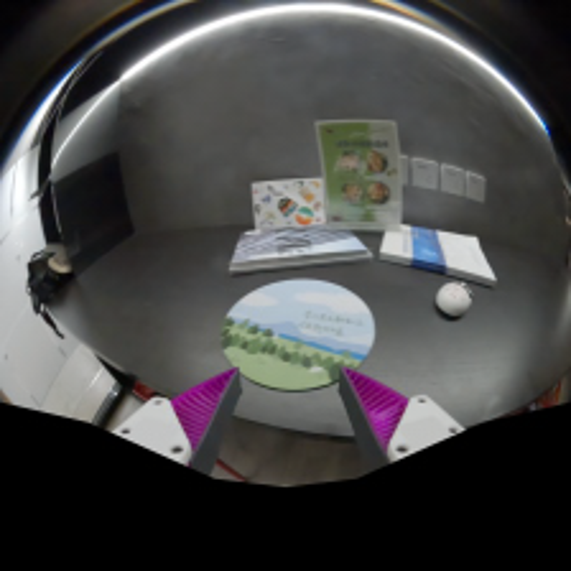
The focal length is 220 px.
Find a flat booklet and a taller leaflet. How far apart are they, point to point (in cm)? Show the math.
Flat booklet: at (296, 248), depth ≈ 50.9 cm
Taller leaflet: at (360, 172), depth ≈ 50.3 cm
Difference in the image plane ≈ 26.8 cm
Depth difference = 50.9 − 50.3 = 0.6 cm
Distance = √(difference in the image plane² + depth difference²) = √(26.8² + 0.6²) = 26.8 cm
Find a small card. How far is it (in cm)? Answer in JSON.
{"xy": [286, 202], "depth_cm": 63.4}
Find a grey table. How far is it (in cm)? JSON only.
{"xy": [154, 319], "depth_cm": 34.6}
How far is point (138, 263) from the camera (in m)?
0.585
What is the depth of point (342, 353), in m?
0.259
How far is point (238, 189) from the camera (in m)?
0.689
